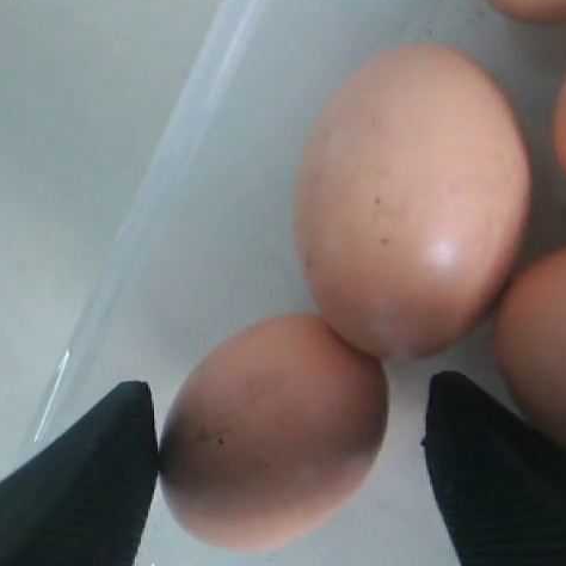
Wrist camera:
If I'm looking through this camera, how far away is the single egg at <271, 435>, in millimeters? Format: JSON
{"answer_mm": 101}

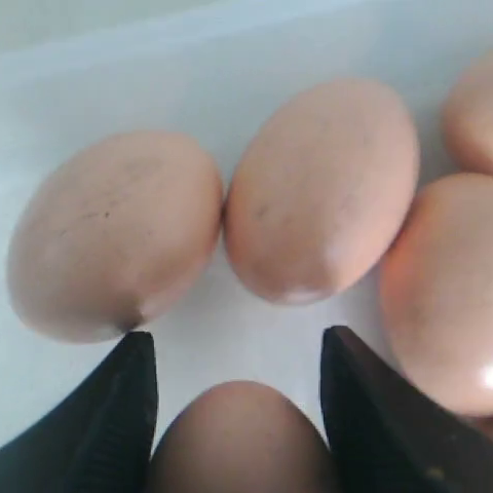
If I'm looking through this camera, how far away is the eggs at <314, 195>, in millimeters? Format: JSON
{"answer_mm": 114}

